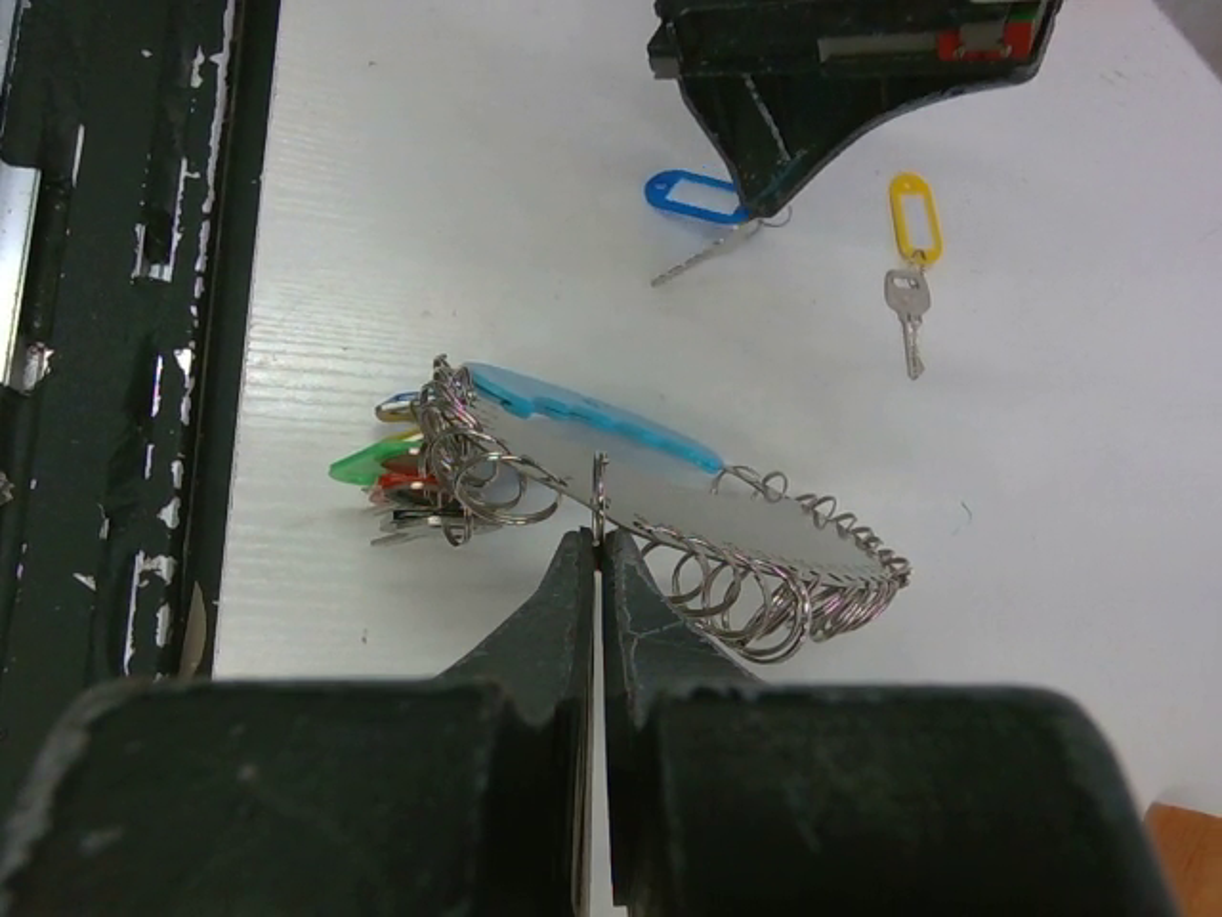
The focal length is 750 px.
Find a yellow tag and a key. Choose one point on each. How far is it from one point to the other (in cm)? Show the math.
Yellow tag: pixel (913, 214), depth ~ 36.0 cm
Key: pixel (905, 295), depth ~ 35.0 cm
Offset across the image ~ 4.2 cm
Depth offset = 36.0 - 35.0 = 1.0 cm
Distance = sqrt(offset across the image**2 + depth offset**2) = sqrt(4.2**2 + 1.0**2) = 4.3 cm
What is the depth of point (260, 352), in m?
0.246
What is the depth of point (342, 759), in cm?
3.2
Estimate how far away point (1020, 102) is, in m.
0.404
